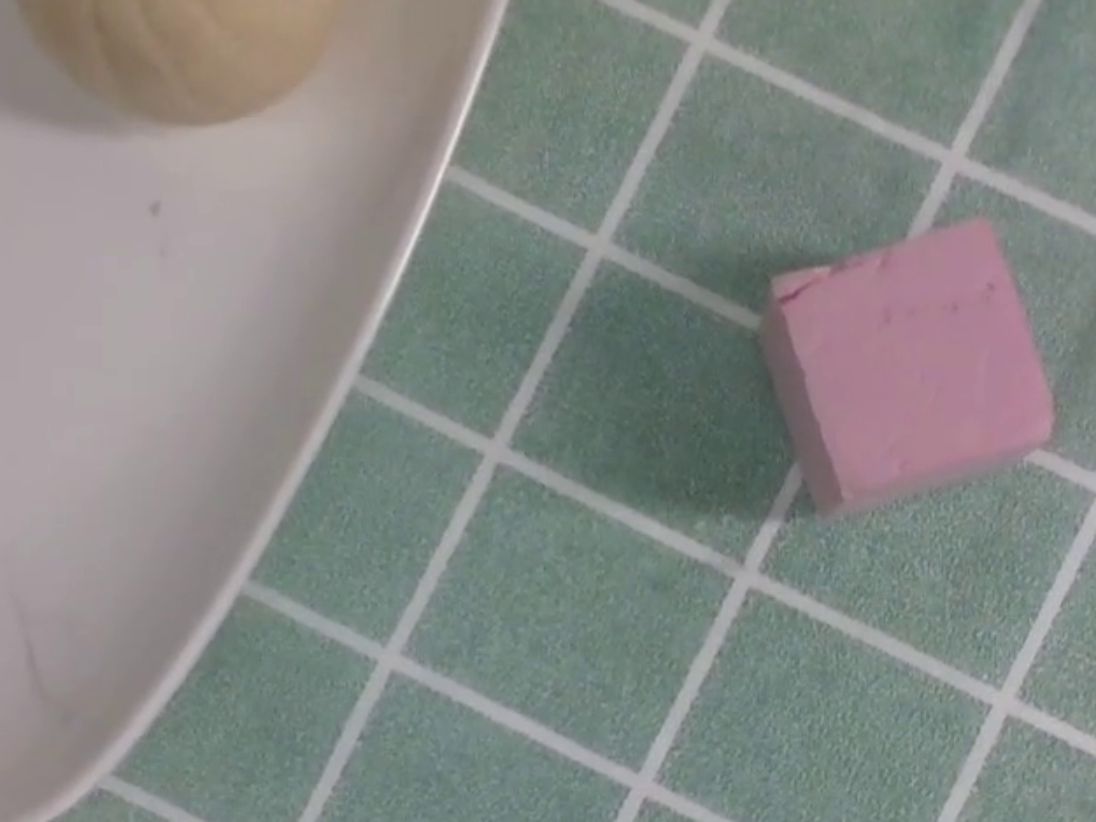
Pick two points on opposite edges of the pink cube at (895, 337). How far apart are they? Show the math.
Physical span ≈ 3.6 cm
Edges: (869, 252), (943, 486)
Span in the image = sqrt((943 - 869)^2 + (486 - 252)^2) = 245 px
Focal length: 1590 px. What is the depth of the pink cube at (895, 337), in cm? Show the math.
Depth = focal length * physical span / span in the image = 1590 * 3.6 / 245 = 23.4 cm
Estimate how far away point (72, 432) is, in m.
0.270
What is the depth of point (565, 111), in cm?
27.2
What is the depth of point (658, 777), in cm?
26.2
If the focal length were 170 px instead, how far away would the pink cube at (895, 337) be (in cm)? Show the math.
Depth = focal length * physical span / span in the image = 170 * 3.6 / 245 = 2.5 cm
